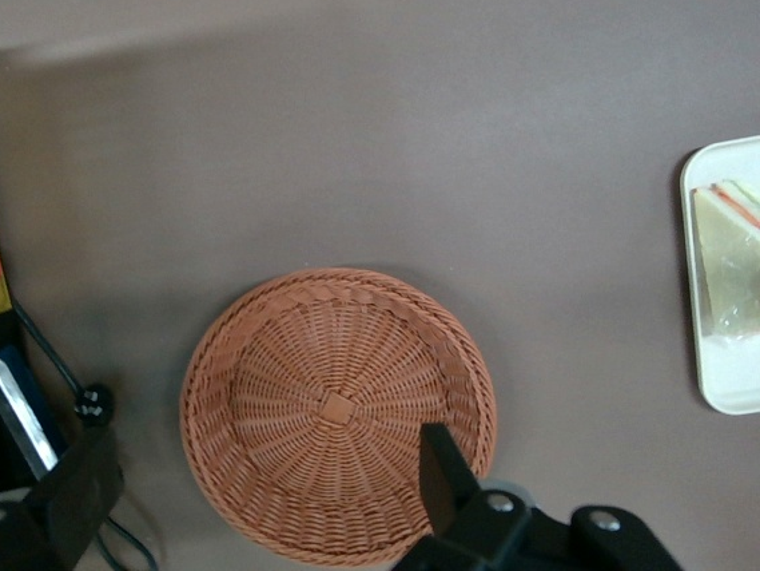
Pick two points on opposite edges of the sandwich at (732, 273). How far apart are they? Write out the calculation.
True span ≈ 15.0 cm
Edges: (724, 181), (738, 335)
Apparent span = √((738 − 724)² + (335 − 181)²) = 155 px
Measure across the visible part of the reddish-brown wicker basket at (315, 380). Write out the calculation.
True span ≈ 29.0 cm
Edges: (225, 518), (442, 308)
Apparent span = √((442 − 225)² + (518 − 308)²) = 302 px
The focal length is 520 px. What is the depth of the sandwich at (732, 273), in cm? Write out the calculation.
Depth = focal length × true span / apparent span = 520 × 15.0 / 155 = 50.3 cm
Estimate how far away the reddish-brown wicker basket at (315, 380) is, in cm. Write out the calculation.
Depth = focal length × true span / apparent span = 520 × 29.0 / 302 = 49.9 cm
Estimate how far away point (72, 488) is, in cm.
11.8
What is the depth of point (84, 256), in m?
0.525
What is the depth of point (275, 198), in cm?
50.7
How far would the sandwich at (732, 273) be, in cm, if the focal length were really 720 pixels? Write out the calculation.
Depth = focal length × true span / apparent span = 720 × 15.0 / 155 = 69.7 cm
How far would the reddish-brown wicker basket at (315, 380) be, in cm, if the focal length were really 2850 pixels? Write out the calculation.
Depth = focal length × true span / apparent span = 2850 × 29.0 / 302 = 273.7 cm
